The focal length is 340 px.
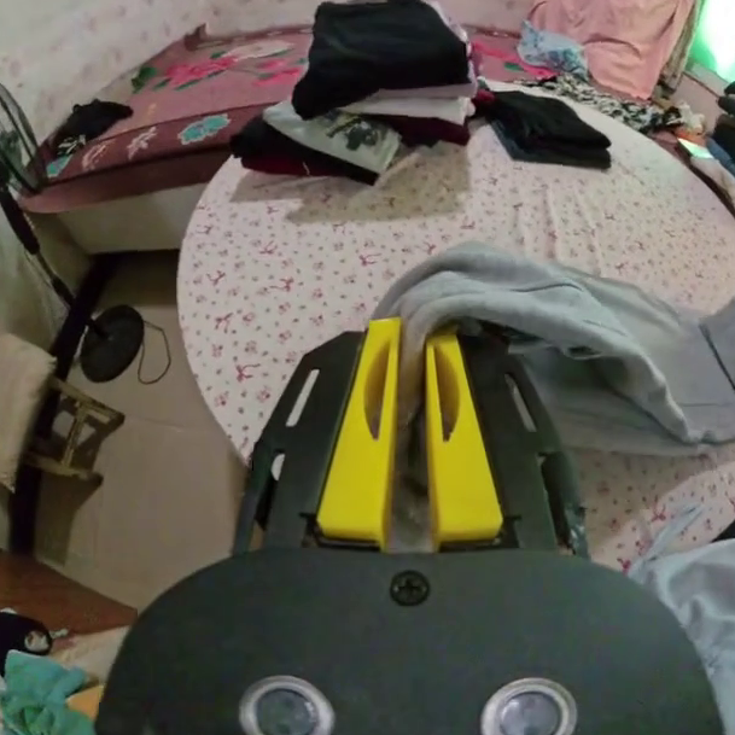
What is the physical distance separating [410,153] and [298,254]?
0.385 metres

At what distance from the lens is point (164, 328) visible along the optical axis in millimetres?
1600

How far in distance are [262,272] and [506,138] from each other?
688 millimetres

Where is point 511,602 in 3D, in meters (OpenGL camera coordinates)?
(0.022, -0.040, -0.046)

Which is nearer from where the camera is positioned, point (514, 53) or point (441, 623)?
point (441, 623)

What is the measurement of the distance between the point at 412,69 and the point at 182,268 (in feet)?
1.709

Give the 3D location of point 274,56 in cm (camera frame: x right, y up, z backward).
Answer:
(-62.3, 177.2, -142.5)

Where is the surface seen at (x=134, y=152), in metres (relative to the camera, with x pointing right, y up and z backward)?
(-0.950, 0.787, -0.994)

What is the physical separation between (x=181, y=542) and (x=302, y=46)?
2696 millimetres

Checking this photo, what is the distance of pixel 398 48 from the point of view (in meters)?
0.406

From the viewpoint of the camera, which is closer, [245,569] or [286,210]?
[245,569]

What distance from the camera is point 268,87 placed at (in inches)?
45.05

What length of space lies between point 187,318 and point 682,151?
5.239 ft

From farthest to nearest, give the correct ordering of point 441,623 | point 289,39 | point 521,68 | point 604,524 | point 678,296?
point 289,39 → point 521,68 → point 678,296 → point 604,524 → point 441,623

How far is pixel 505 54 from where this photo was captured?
4.500 ft

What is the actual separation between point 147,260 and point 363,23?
1900 millimetres

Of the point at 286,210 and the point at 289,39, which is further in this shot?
the point at 289,39

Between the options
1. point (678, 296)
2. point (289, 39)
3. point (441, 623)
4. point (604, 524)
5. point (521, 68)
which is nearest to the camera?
point (441, 623)

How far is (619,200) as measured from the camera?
59.6cm

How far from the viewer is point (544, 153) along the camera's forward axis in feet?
2.118

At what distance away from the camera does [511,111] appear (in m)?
0.677

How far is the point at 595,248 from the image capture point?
21.02 inches

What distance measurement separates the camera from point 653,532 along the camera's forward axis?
0.326m
